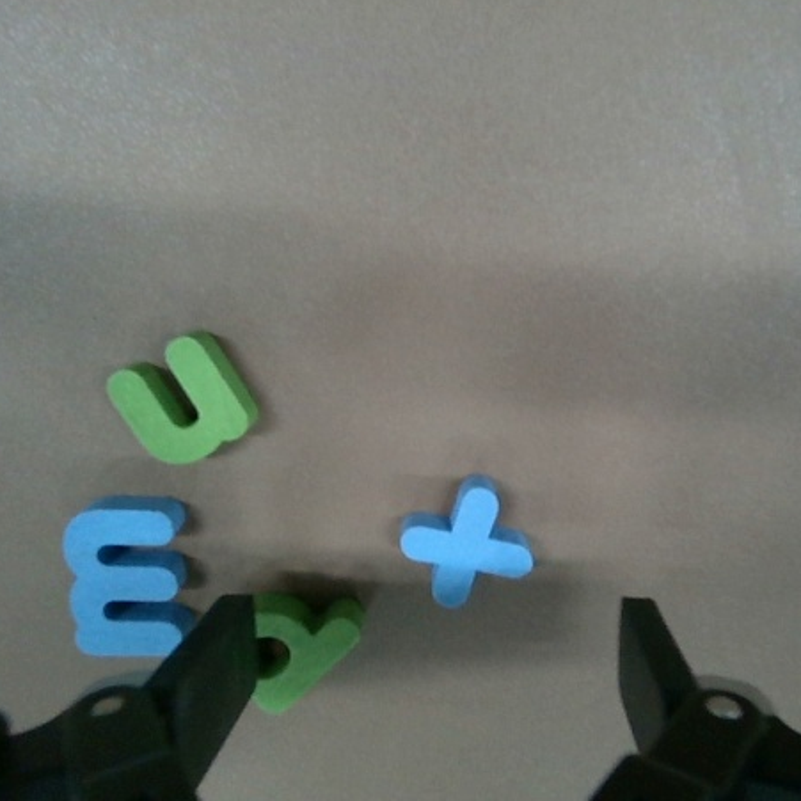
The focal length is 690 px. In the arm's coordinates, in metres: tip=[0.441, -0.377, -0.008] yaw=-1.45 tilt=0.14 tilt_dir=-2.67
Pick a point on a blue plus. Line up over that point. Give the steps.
Blue plus: pixel (466, 540)
Going straight down, the gripper lands at: (436, 638)
Offset right in the picture ~ 0.008 m
Offset up in the picture ~ 0.029 m
Picture right, in the arm's axes = (cos(yaw), sin(yaw)) = (cos(-1.45), sin(-1.45)) = (0.121, -0.993)
Picture up, in the arm's axes = (-sin(yaw), cos(yaw)) = (0.993, 0.121)
Move = offset right * picture right + offset up * picture up = 0.008 * (0.121, -0.993) + 0.029 * (0.993, 0.121) = (0.030, -0.004) m
Goal = tip + move = (0.441, -0.377) + (0.030, -0.004) = (0.471, -0.381) m
Length of the move = sqrt(0.030**2 + (-0.004)**2) = 0.030 m
Lined up before the move (within 0.02 m)? 0.030 >= 0.02, so no
